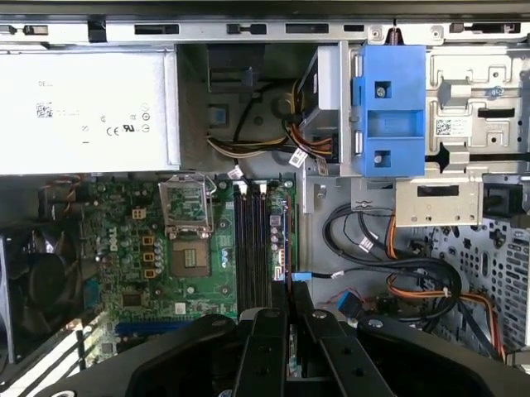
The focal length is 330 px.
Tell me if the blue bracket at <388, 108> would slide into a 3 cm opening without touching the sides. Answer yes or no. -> No.
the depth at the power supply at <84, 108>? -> 21.0 cm.
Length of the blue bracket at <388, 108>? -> 8.1 cm.
